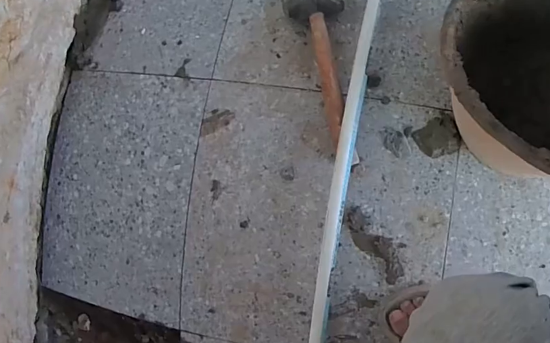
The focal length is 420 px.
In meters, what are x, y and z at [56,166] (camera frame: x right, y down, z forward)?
(-0.409, -0.011, 0.687)

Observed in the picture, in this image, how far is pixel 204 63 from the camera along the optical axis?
650mm

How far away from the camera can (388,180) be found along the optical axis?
583mm

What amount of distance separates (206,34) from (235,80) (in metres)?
0.100

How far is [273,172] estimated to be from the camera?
0.613 metres

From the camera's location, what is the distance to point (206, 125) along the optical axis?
64.0cm

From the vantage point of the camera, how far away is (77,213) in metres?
0.671

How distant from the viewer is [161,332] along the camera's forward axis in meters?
0.671

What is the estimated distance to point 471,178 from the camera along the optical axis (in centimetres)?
56.0

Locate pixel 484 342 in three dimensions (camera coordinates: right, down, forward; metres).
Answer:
(0.116, 0.102, 0.205)

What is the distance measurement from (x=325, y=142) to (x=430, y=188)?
0.167 m

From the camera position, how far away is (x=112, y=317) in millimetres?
679

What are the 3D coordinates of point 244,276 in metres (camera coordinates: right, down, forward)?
(-0.051, 0.153, 0.611)

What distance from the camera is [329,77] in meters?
0.576
